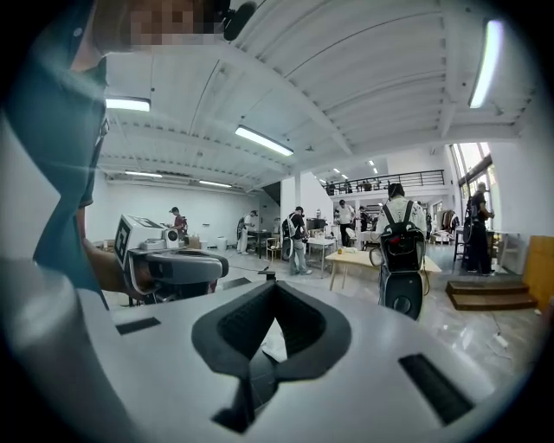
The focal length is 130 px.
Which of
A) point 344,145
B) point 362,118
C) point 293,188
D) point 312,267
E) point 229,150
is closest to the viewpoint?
point 362,118

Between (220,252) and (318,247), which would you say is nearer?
(318,247)

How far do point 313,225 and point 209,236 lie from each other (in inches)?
158.69

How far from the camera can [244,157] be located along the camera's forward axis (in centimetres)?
290.0

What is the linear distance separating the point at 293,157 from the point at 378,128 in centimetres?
199.5

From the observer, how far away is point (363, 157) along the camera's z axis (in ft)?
7.649

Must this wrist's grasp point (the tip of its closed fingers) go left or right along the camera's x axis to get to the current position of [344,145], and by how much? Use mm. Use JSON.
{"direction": "right", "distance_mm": 1266}

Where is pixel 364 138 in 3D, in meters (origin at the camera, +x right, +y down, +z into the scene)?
(1.724, -1.593, 2.056)

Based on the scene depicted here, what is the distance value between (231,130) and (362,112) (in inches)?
85.90

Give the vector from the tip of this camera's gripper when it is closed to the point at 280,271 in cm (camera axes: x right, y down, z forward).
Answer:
(6.6, 118.7, 288.3)

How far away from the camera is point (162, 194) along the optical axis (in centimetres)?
371.1

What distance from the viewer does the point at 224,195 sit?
495.4 cm

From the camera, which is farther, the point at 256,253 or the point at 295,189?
the point at 256,253

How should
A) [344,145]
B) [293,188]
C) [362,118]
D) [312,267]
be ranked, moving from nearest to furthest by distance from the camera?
[362,118]
[344,145]
[312,267]
[293,188]

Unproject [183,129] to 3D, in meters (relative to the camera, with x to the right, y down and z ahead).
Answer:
(-1.714, -1.637, 1.781)

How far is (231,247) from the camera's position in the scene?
538.0cm

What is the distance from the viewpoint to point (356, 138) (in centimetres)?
209.1

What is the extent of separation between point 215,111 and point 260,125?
774mm

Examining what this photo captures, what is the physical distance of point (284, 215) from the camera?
431.7 centimetres

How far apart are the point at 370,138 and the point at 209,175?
441.2 cm

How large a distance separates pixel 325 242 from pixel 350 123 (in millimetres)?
2346

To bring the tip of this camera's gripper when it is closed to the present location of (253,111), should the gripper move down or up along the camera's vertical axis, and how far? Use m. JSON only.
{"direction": "up", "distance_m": 1.668}

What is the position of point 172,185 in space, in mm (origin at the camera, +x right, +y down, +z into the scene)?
(-3697, -1193, 3808)

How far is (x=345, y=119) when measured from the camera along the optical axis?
5.436ft

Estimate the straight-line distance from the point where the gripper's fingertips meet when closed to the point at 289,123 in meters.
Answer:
2.451

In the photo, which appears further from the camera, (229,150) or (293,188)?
(293,188)

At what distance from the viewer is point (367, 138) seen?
2.012 meters
